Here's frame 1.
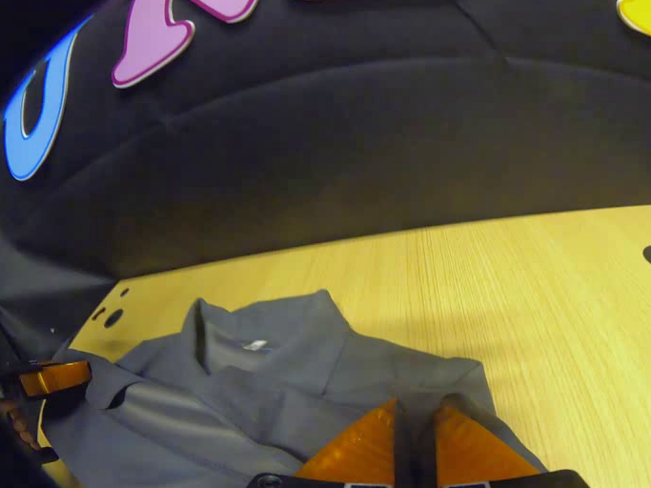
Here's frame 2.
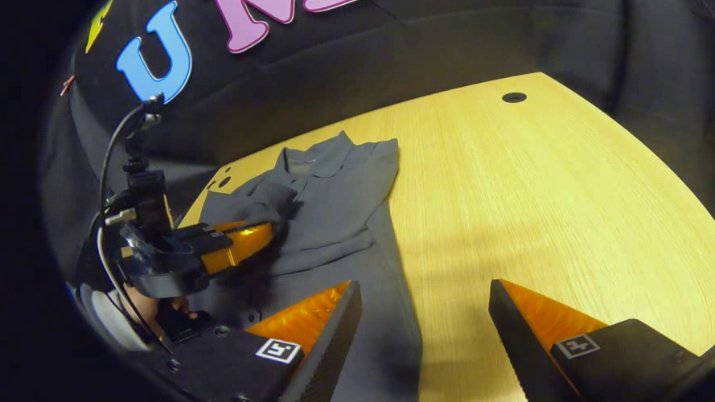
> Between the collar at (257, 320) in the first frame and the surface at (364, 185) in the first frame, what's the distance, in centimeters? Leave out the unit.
20.3
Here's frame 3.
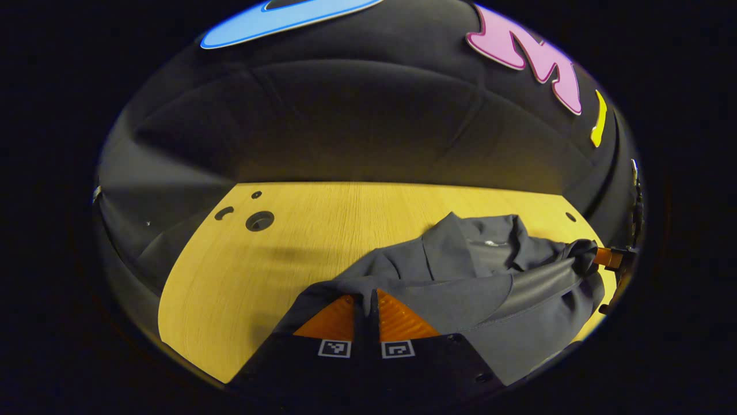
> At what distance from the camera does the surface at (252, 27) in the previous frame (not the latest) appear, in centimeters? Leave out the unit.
41.8
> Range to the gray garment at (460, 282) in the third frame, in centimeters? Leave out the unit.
18.5
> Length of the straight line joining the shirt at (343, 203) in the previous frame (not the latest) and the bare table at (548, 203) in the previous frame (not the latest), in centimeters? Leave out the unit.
27.0
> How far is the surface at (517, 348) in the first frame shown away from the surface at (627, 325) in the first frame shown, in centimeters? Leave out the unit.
10.8
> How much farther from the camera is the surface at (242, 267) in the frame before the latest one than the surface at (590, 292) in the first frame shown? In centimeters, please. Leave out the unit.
17.0
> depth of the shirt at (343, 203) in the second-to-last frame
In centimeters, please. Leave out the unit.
37.1
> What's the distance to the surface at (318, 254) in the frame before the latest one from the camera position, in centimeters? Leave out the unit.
32.7
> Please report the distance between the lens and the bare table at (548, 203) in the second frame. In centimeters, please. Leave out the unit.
23.2
